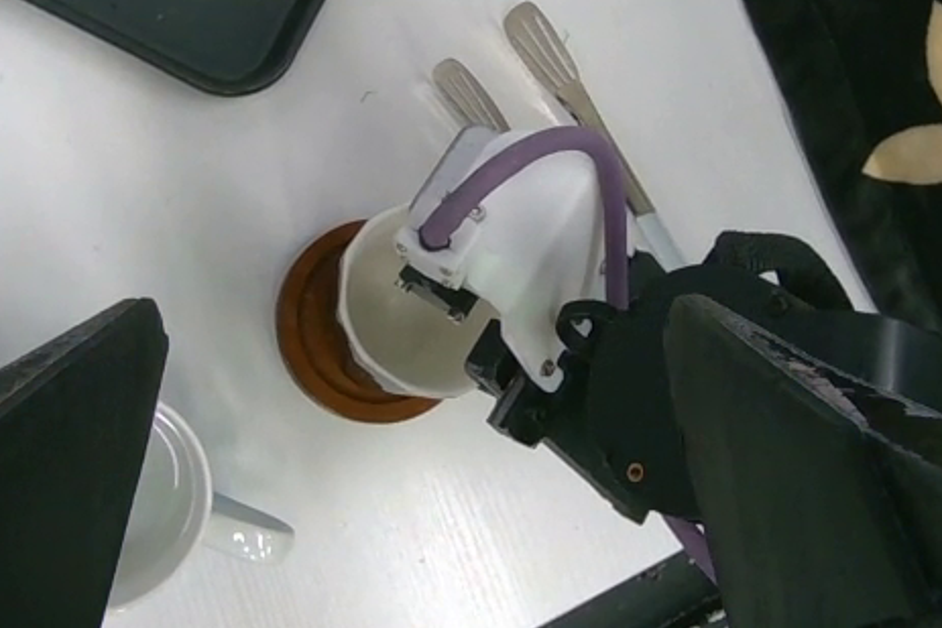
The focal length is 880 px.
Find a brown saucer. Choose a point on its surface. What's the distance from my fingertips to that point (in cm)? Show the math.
Where the fingertips would meet: pixel (413, 314), depth ≈ 14.9 cm
Brown saucer: pixel (310, 334), depth ≈ 45.6 cm
Ahead = object depth - fingertip depth = 45.6 - 14.9 = 30.7 cm
Right of the fingertips ≈ -5.7 cm
Down from the fingertips ≈ 4.9 cm
Distance = sqrt(ahead^2 + right^2 + down^2) = sqrt(30.7^2 + (-5.7)^2 + 4.9^2) = 31.6 cm
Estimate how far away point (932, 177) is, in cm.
54.2
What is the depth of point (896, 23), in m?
0.531
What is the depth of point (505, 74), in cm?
53.2
